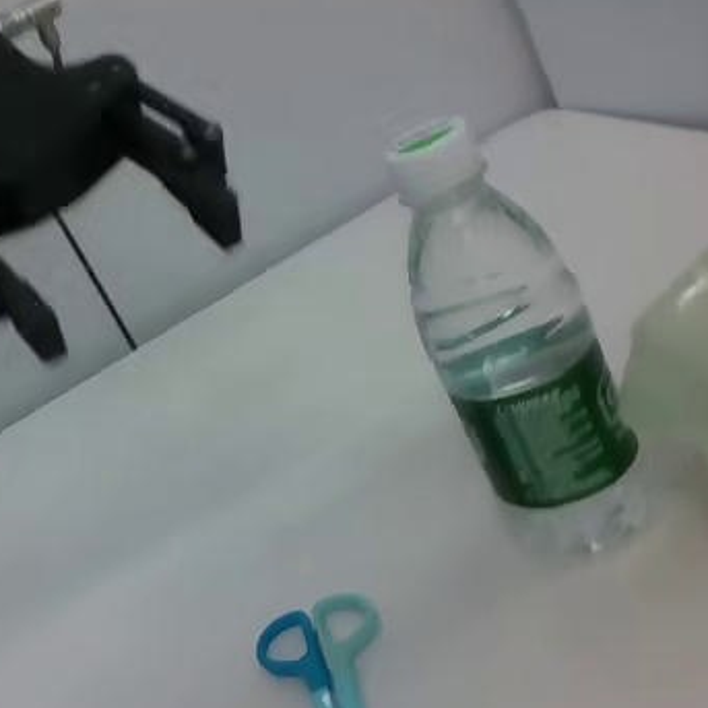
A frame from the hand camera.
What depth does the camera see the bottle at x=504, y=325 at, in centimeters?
Around 45.0 centimeters.
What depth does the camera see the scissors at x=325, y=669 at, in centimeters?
Around 49.6 centimeters.
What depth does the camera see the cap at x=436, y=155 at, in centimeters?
Around 43.1 centimeters.
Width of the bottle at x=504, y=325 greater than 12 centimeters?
No
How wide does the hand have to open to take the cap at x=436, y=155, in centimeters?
2.9 centimeters, roughly.
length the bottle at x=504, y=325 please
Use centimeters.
My estimate is 17.9 centimeters.
